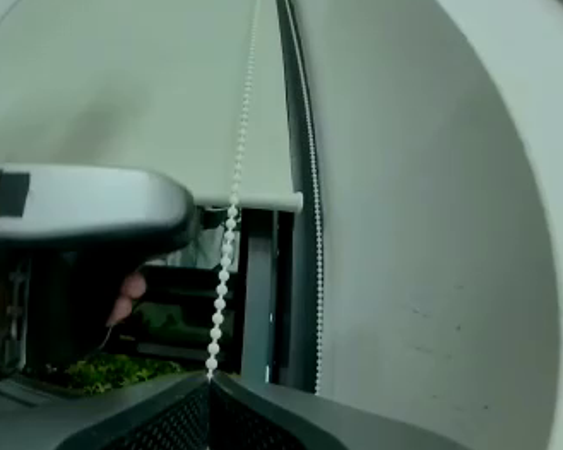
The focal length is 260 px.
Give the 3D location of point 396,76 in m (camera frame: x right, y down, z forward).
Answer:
(0.080, -0.100, 0.166)

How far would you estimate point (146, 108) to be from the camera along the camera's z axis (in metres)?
0.285

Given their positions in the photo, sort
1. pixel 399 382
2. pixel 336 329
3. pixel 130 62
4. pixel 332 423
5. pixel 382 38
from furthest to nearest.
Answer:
pixel 130 62 > pixel 336 329 > pixel 382 38 > pixel 399 382 > pixel 332 423

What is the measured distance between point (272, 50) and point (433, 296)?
0.390 metres

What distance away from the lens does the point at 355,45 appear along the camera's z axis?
227 mm

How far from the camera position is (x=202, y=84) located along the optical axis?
12.39 inches

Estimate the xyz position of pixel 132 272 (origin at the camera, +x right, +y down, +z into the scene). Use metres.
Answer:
(-0.075, 0.024, 0.114)

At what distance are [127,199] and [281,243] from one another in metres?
0.264

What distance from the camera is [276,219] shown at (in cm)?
34.6

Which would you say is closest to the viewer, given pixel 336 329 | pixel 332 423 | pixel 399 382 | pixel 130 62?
pixel 332 423

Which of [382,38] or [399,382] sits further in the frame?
[382,38]

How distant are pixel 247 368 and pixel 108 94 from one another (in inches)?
15.71

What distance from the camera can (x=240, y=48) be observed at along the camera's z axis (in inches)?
14.02

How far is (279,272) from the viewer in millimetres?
332

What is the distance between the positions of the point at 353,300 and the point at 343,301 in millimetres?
22

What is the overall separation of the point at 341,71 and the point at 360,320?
0.245 meters

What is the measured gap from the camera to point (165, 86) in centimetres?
30.4

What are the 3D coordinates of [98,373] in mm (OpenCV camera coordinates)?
(-498, 421, 534)

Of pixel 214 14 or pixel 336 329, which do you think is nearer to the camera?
pixel 336 329

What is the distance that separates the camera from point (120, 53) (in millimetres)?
317

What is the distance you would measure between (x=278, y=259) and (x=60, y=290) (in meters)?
0.258

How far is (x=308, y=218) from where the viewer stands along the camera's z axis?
0.307 metres

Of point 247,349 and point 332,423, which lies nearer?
point 332,423
